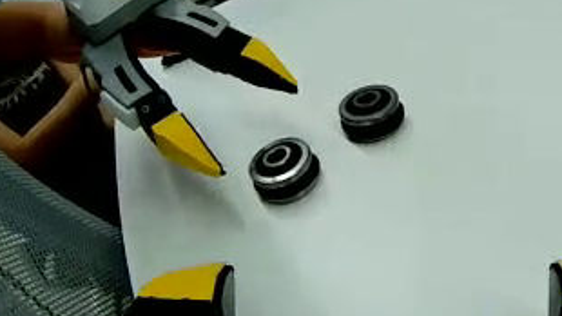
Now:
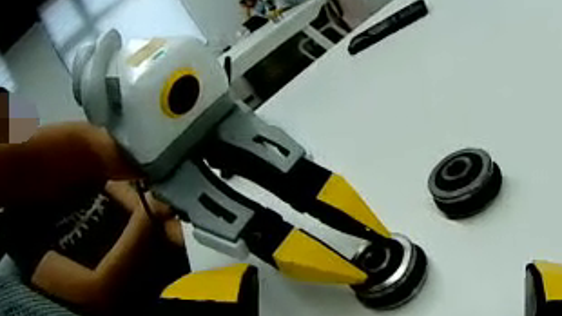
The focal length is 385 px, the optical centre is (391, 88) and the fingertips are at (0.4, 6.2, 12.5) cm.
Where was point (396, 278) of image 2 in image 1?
[287, 177]
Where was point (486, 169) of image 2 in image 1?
[392, 106]
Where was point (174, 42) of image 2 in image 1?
out of view
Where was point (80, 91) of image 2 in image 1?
out of view
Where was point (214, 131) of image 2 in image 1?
[151, 11]
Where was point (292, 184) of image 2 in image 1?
[218, 47]
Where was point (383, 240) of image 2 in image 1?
[287, 141]
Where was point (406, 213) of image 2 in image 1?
[311, 124]
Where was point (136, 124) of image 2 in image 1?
out of view
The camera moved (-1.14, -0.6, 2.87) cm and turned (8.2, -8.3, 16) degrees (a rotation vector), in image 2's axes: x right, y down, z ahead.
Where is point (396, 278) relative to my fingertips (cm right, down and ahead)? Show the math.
Match in image 1: (287, 177)
Lens distortion: too large to triangulate
Depth ~ 17.6 cm
Right of the camera ~ 0.2 cm
Down from the camera ~ 9.5 cm
From the fingertips = (right, down, depth) - fingertips = (0.2, 9.5, 17.6) - (0.4, 6.2, 12.5) = (-0.2, 3.3, 5.1) cm
Is that point where the fingertips would close? no
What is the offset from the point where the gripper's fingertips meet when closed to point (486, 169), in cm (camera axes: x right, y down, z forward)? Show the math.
Match in image 1: (392, 106)
Lens distortion: too large to triangulate
Depth ~ 21.0 cm
Right of the camera ~ 5.4 cm
Down from the camera ~ 4.6 cm
From the fingertips = (right, down, depth) - fingertips = (5.4, 4.6, 21.0) - (0.4, 6.2, 12.5) = (5.0, -1.6, 8.5) cm
Is that point where the fingertips would close? no
